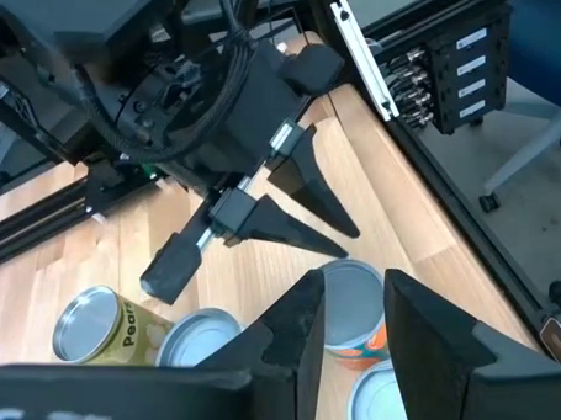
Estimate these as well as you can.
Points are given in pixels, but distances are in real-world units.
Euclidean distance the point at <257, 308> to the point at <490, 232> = 23cm
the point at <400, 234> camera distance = 39cm
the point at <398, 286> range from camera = 9cm
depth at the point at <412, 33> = 54cm
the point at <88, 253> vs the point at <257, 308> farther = the point at <88, 253>
